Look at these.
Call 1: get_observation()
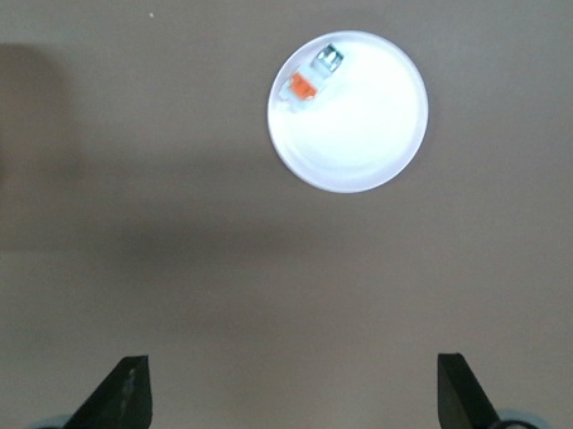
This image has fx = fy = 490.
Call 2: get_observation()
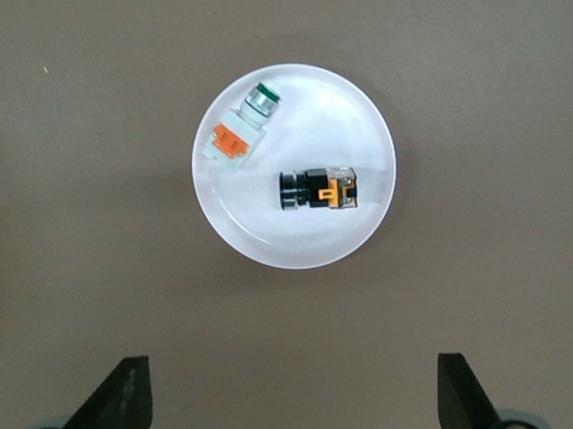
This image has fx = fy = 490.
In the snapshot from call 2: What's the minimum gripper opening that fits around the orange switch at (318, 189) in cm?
~3.3 cm
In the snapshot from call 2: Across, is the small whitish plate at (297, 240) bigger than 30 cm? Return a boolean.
false
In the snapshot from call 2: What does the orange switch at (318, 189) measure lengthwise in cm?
~6.6 cm
